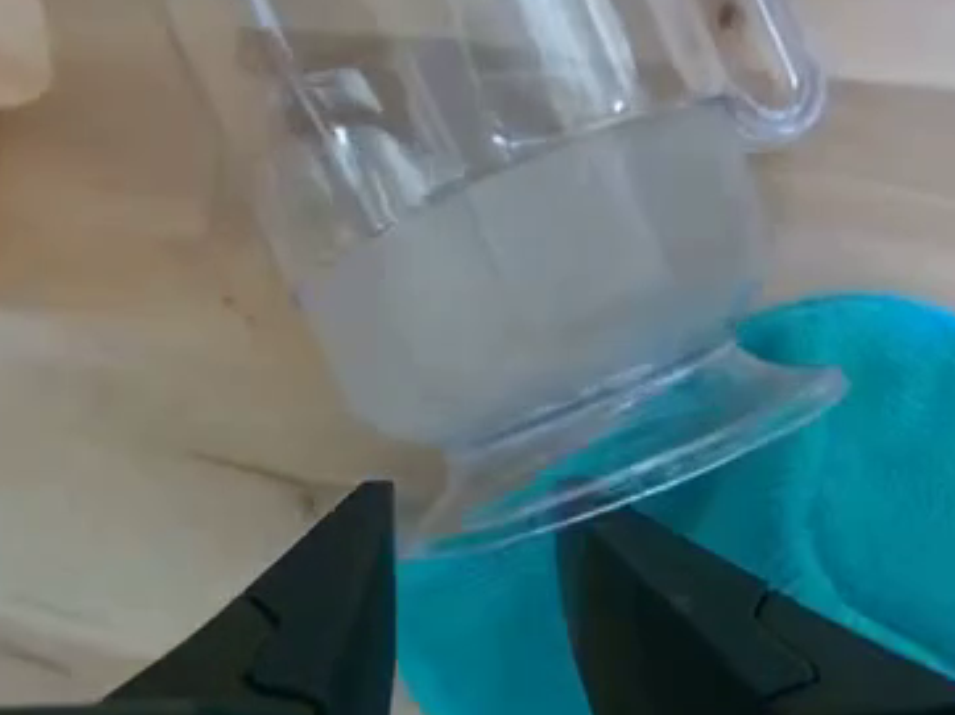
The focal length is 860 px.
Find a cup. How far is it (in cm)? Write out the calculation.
Pixel: (510, 127)
Edge pixels: (281, 262), (799, 45)
Span in pixels = √((799 − 281)² + (262 − 45)²) = 562 px
Actual span ≈ 10.2 cm
Depth = focal length × actual span / span in pixels = 860 × 10.2 / 562 = 15.6 cm
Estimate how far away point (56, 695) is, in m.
0.189
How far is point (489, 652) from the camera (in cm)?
16.1
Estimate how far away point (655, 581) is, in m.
0.079
